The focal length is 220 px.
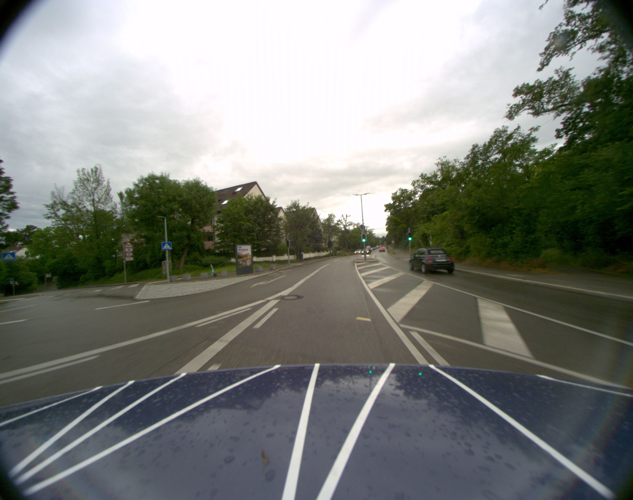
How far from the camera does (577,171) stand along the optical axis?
1518 centimetres

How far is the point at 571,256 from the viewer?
16372 mm

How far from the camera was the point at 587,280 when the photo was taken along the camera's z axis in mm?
9122

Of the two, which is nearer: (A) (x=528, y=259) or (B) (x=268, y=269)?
(A) (x=528, y=259)

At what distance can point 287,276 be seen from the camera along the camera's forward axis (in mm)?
15459

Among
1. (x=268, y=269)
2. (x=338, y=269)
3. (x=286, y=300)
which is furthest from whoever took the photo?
(x=268, y=269)

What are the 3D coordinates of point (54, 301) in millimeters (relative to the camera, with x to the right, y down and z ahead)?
(-14494, 2680, 12221)

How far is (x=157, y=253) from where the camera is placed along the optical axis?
2691 cm

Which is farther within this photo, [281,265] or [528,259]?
[281,265]

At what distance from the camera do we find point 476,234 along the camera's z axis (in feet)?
57.5

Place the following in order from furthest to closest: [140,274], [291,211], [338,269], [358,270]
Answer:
1. [291,211]
2. [140,274]
3. [338,269]
4. [358,270]

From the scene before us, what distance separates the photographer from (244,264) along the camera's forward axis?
18.3 metres

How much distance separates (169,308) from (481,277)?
13.9m

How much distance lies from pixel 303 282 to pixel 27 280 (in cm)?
7003

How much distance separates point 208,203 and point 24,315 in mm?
16158

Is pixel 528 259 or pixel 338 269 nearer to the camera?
pixel 528 259

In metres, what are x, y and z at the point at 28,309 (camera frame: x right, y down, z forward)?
(-12.54, 2.49, 9.64)

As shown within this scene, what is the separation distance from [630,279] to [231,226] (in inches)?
1184

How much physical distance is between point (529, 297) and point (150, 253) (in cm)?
3462

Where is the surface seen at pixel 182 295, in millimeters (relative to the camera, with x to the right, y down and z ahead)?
(-6168, 1973, 10165)

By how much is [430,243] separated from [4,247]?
41820 mm

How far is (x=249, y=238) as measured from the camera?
28.1 metres

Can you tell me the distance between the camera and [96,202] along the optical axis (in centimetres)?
3237
